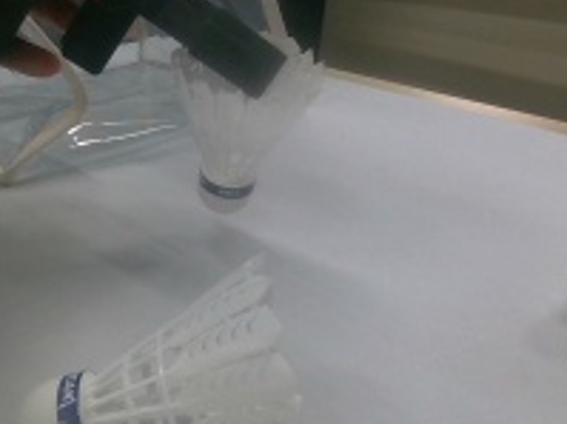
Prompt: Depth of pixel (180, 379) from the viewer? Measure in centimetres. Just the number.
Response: 14.9

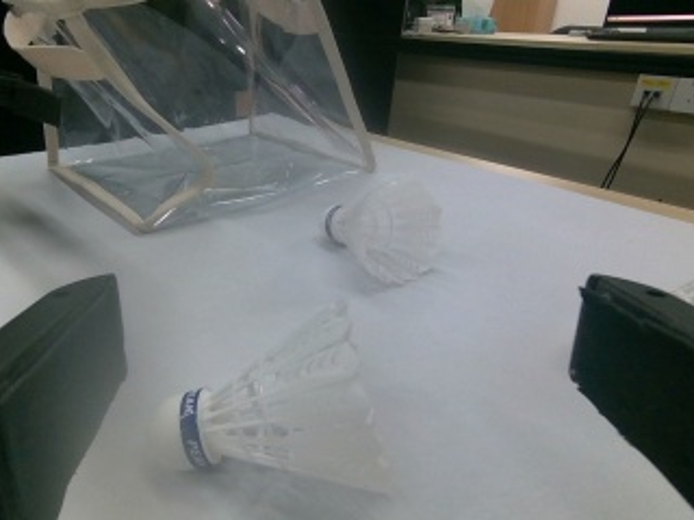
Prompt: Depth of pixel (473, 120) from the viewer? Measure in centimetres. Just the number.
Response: 145.4

